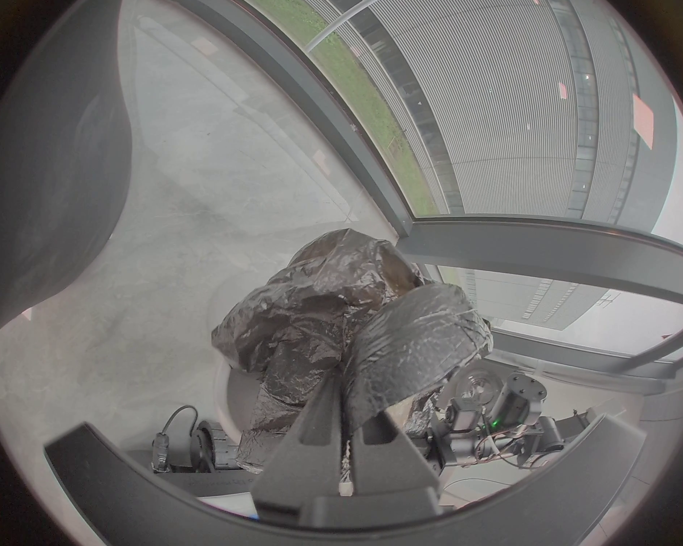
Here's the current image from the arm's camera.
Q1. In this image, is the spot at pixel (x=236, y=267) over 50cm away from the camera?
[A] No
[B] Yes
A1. [A]

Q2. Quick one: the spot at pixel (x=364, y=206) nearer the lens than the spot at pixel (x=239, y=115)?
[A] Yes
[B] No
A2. [B]

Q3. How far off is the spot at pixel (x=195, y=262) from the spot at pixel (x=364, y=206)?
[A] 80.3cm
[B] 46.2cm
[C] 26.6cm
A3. [B]

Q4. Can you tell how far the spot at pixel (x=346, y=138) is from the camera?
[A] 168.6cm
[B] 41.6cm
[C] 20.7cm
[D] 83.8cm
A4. [B]

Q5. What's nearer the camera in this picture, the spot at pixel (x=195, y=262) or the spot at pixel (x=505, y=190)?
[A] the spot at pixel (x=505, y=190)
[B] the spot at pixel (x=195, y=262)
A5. [B]

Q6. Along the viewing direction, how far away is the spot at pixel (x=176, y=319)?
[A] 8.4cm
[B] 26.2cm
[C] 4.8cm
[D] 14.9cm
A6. [B]

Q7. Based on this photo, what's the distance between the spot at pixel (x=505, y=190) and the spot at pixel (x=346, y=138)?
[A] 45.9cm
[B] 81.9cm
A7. [A]

